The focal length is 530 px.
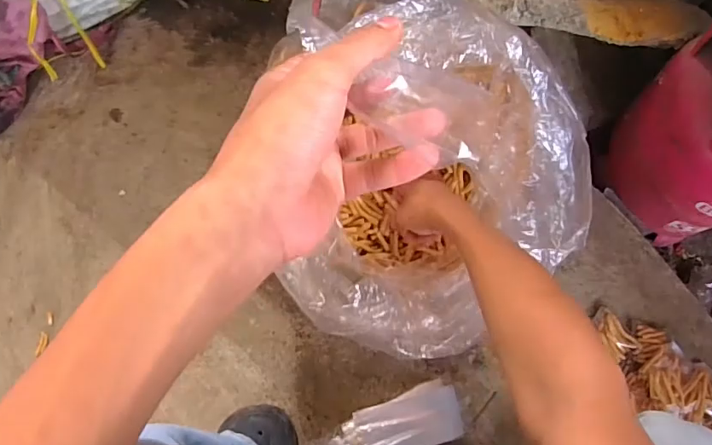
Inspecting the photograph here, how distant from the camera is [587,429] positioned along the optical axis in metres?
0.261

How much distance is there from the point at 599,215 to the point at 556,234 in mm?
285

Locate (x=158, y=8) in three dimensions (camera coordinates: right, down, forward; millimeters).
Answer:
(-345, -412, 868)

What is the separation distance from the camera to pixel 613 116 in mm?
795

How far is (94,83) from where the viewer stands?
820mm

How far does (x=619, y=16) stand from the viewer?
57.7 cm

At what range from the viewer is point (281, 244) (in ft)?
0.753

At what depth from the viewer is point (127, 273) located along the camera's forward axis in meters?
0.197

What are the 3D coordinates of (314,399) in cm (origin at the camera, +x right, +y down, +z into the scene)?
(-5.3, 24.0, 68.2)

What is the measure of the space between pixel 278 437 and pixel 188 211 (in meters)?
0.488

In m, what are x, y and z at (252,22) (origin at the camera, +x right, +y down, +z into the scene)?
(-0.168, -0.357, 0.863)

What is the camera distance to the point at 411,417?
640 millimetres

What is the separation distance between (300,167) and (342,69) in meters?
0.048

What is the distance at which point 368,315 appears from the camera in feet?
1.708

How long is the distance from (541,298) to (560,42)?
0.546 metres

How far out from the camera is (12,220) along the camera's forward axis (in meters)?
0.745
